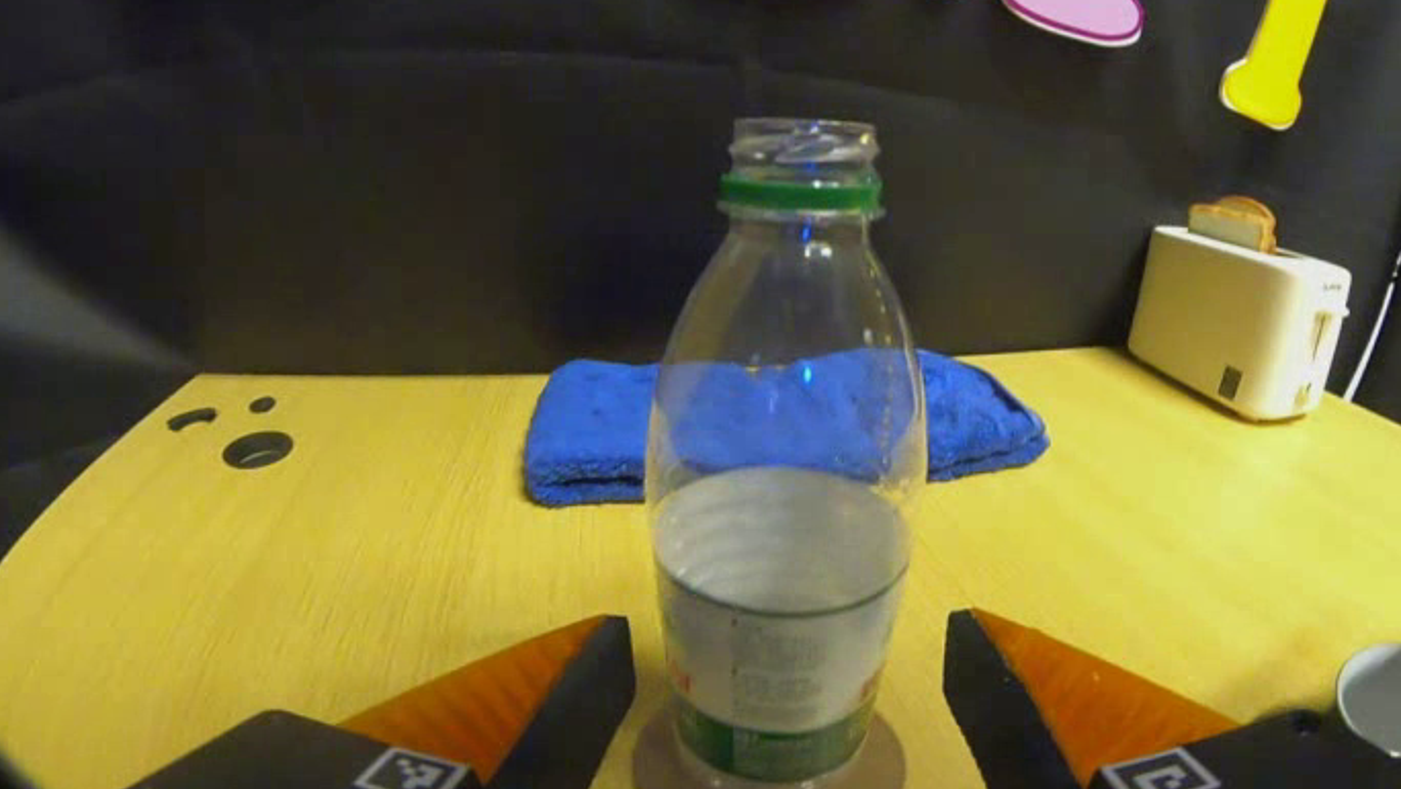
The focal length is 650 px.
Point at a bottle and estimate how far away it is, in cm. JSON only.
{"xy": [789, 455], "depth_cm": 11.1}
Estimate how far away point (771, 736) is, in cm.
12.5
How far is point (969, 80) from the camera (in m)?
0.389
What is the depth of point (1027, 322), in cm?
52.4
